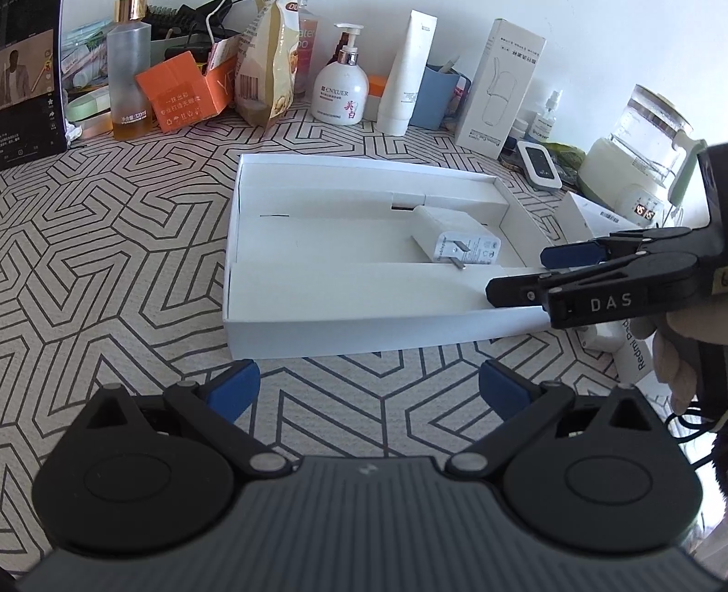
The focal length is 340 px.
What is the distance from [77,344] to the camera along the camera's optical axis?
0.16 meters

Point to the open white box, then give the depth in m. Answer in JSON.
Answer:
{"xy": [317, 334], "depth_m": 0.181}

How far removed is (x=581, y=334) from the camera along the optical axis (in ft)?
0.84

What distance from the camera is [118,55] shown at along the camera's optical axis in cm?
24.0

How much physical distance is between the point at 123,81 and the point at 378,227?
0.35 metres

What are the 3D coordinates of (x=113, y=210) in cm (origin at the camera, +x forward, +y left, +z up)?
(23.9, 22.4, 7.4)

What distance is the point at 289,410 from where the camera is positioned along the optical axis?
17.4 centimetres

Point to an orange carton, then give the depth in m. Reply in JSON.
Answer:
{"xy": [179, 97], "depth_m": 0.306}

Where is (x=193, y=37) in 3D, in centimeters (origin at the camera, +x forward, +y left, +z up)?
(35.3, 25.6, 38.1)

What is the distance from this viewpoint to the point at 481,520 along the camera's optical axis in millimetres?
46

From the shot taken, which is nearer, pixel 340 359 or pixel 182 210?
pixel 340 359

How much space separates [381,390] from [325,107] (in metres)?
0.38

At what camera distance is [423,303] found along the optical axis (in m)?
0.20

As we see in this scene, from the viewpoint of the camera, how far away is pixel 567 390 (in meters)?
0.08

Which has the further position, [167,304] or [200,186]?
[200,186]

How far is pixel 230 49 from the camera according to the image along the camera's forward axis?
331 millimetres

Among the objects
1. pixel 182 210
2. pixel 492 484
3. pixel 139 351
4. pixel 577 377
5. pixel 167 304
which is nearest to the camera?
pixel 492 484

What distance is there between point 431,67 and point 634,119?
349 millimetres

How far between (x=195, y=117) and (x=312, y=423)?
36.5 cm

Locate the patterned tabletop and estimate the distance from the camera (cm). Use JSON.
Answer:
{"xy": [110, 238], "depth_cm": 21.9}
